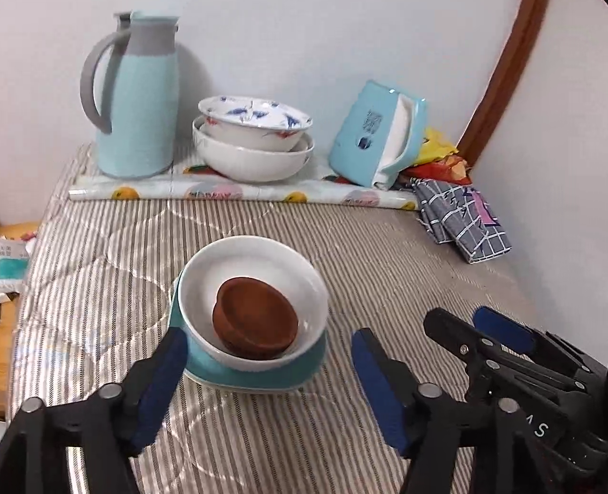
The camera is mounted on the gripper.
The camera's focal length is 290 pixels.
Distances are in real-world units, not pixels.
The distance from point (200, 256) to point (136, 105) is 23.9 centimeters.
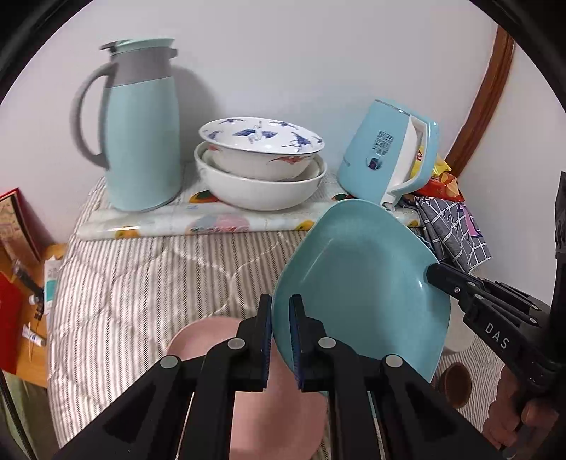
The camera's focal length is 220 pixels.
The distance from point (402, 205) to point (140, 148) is 49.6 centimeters.
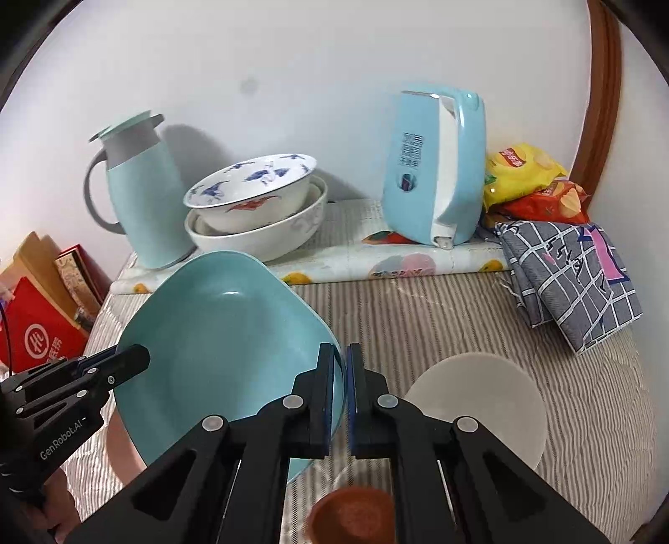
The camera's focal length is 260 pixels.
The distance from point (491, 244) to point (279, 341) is 29.8 centimeters.
